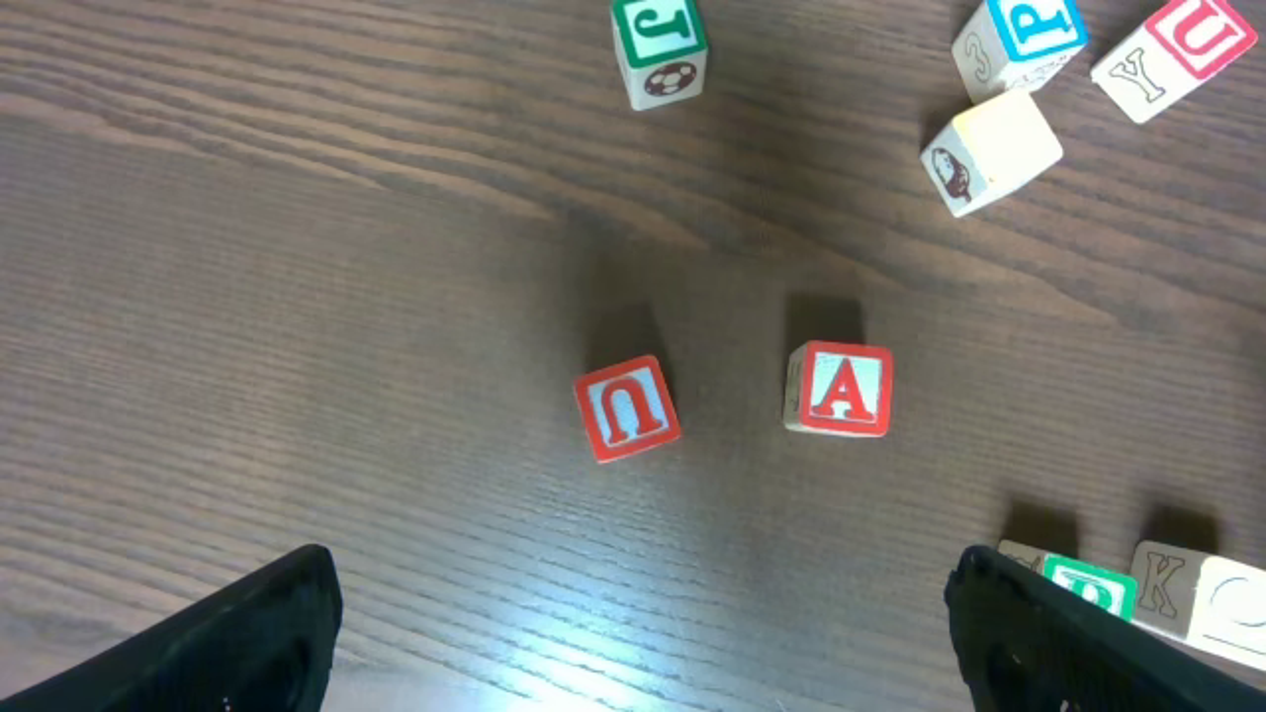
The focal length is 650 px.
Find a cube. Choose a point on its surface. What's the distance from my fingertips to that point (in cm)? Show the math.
Where the fingertips would meet: pixel (631, 584), depth ≈ 9.5 cm
Cube: pixel (647, 48), depth ≈ 23.5 cm
Forward = object depth − fingertip depth = 23.5 − 9.5 = 14.0 cm
Right of the fingertips ≈ 0.5 cm
Down from the fingertips ≈ -14.7 cm
Distance = √(forward² + right² + down²) = √(14.0² + 0.5² + (-14.7)²) = 20.3 cm
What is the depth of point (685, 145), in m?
0.261
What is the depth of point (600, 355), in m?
0.251
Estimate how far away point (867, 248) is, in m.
0.253
